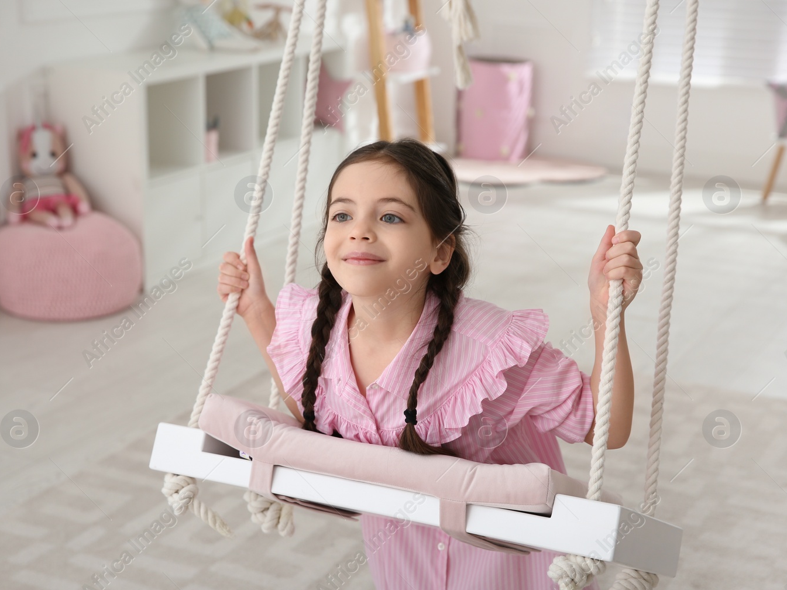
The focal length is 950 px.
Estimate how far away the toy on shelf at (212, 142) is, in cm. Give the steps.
Edge pixels: (211, 117), (211, 162)
Real size ≈ 17.3 cm
Size in pixels = 162 - 117 = 45 px
Distance = focal length * real size / size in pixels = 950 * 17.3 / 45 = 365.2 cm
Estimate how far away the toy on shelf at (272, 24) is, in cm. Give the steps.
Edge pixels: (271, 3), (271, 41)
Real size ≈ 16.2 cm
Size in pixels = 41 - 3 = 38 px
Distance = focal length * real size / size in pixels = 950 * 16.2 / 38 = 405.0 cm
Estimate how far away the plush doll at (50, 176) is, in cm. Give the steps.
Edge pixels: (50, 124), (50, 227)
Real size ≈ 35.3 cm
Size in pixels = 227 - 124 = 103 px
Distance = focal length * real size / size in pixels = 950 * 35.3 / 103 = 325.6 cm
